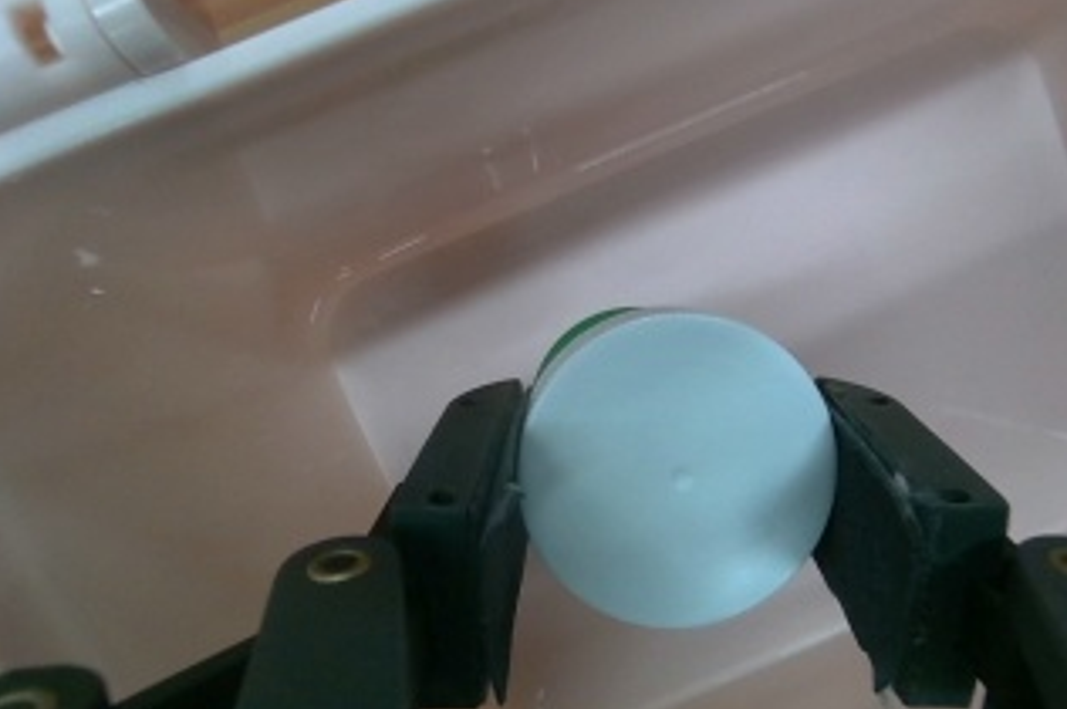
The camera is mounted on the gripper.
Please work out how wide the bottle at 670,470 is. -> 4.0 centimeters or so.
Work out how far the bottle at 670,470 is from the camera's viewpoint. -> It's about 9.1 centimeters away.
